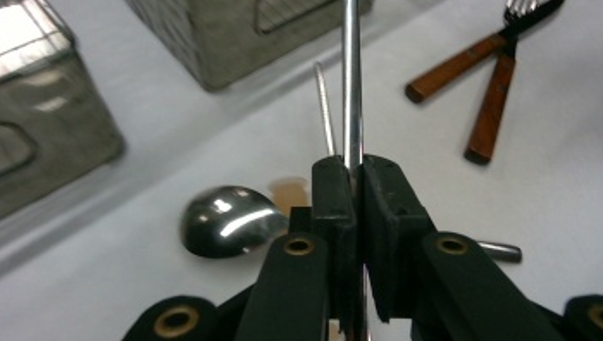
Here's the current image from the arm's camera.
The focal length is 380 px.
Let me know the depth of the spot at column 236, row 24. [centimeters]
Answer: 19.8 cm
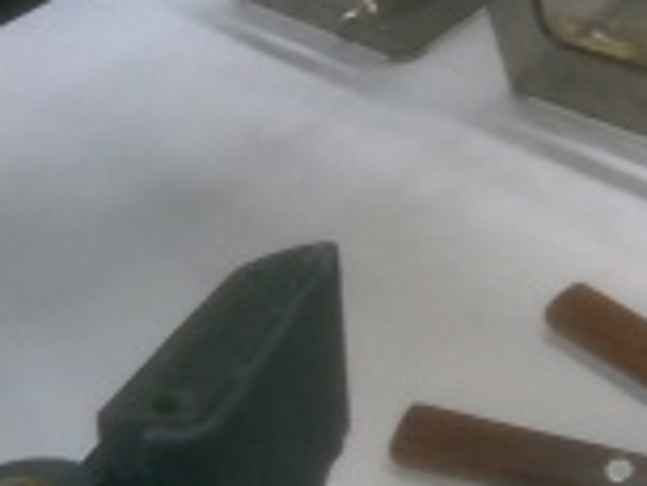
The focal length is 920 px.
Let me know the depth of the spot at column 243, row 357. [centimeters]
Answer: 7.8 cm
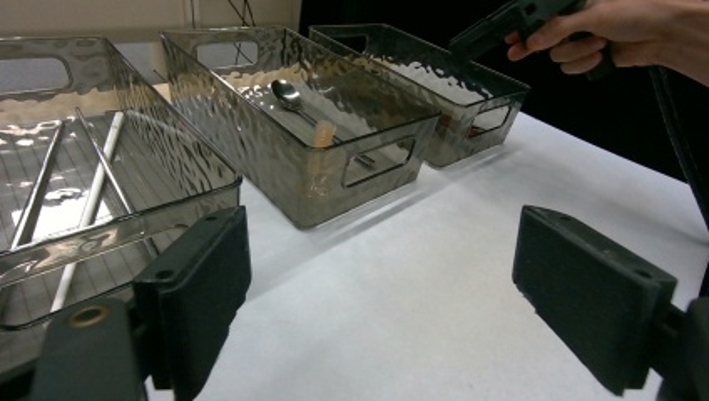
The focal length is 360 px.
Let me know the depth of the spot at column 397, row 348. [centimeters]
Answer: 22.3 cm
